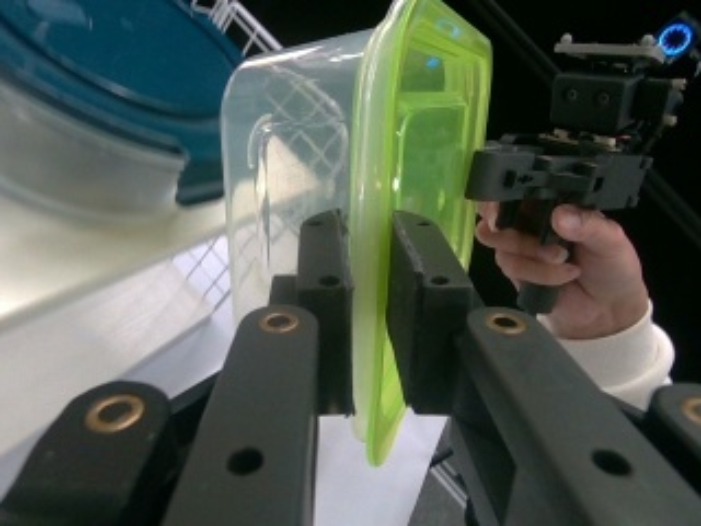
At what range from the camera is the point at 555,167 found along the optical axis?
0.248 m

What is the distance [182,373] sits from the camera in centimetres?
42.8

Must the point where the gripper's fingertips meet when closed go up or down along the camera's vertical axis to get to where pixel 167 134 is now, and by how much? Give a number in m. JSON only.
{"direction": "up", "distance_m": 0.044}

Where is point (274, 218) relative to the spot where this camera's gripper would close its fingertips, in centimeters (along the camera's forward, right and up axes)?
(3.5, -2.4, 0.9)

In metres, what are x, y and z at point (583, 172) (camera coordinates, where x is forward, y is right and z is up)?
(0.246, 0.118, 0.046)

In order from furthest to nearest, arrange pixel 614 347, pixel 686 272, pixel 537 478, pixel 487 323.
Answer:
pixel 686 272 → pixel 614 347 → pixel 487 323 → pixel 537 478

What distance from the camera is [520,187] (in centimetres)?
23.8

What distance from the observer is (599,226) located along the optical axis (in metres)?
0.275

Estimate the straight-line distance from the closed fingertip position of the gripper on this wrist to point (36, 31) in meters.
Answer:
0.146

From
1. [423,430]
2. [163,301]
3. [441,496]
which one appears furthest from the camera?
[441,496]

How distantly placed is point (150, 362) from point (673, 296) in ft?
3.896

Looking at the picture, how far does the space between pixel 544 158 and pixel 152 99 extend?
0.636ft

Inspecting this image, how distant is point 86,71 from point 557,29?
116.2 centimetres

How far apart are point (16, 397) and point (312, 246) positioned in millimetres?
324

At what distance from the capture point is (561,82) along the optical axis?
0.928 feet

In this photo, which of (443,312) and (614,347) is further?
(614,347)

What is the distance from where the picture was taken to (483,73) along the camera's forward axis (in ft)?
0.674

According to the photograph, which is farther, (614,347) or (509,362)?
(614,347)

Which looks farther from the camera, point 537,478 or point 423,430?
point 423,430

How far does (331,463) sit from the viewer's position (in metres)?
0.477

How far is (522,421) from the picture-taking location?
0.187ft

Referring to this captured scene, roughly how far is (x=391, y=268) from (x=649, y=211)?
1.210 metres

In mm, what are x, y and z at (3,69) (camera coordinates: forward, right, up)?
(145, -110, 61)

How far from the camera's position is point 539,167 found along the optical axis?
0.248m

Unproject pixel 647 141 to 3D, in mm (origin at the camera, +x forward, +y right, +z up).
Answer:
(282, 173, 71)

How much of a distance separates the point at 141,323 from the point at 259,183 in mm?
322

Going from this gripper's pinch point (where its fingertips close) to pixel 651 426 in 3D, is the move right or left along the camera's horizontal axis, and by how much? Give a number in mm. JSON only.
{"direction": "right", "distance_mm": 37}
